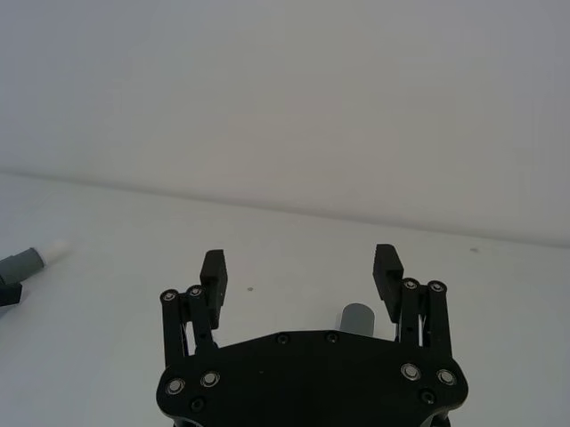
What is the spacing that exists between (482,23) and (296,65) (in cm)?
18.5

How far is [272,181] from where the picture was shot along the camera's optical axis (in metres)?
0.477

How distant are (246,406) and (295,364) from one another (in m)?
0.019

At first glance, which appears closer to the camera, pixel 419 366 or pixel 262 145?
pixel 419 366

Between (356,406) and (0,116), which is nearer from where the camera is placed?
(356,406)

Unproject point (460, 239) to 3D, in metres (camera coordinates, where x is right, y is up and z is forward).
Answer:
(0.222, -0.034, 0.446)

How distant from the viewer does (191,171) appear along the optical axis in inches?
19.64

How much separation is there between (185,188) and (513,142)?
42.2 cm

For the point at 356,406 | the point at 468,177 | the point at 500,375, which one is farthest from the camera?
the point at 468,177

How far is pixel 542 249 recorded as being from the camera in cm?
42.8

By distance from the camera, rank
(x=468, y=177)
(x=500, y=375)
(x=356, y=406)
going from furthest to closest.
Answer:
(x=468, y=177) → (x=500, y=375) → (x=356, y=406)

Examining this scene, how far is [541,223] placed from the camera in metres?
0.421

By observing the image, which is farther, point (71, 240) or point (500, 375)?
point (71, 240)

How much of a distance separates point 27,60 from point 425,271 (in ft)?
1.866

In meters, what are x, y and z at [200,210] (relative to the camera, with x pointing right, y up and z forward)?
(-0.118, 0.004, 0.483)

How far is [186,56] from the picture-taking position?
1.351ft

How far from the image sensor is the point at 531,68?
0.340 m

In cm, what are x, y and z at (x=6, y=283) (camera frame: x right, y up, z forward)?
(-27.0, -6.8, 33.4)

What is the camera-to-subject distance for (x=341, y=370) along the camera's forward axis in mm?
104

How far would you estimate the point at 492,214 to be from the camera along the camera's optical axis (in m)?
0.431

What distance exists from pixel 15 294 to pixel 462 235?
50.4 centimetres

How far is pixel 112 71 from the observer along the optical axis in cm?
44.4

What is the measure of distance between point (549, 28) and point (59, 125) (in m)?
0.605
